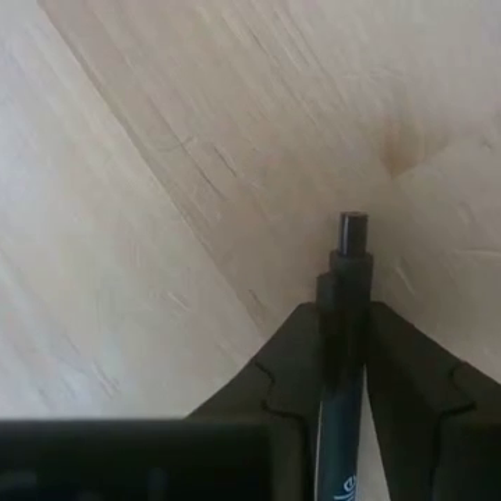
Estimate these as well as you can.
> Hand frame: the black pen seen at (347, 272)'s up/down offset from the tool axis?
Up by 1.9 centimetres.
